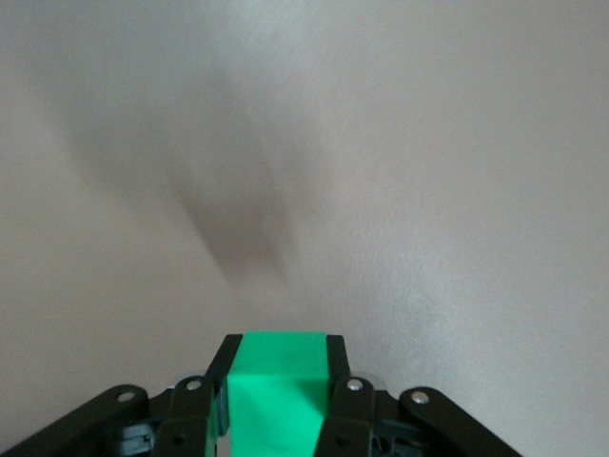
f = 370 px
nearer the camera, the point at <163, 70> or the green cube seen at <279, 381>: green cube seen at <279, 381>
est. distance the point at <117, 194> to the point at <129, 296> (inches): 2.6
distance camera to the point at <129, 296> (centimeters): 23.8
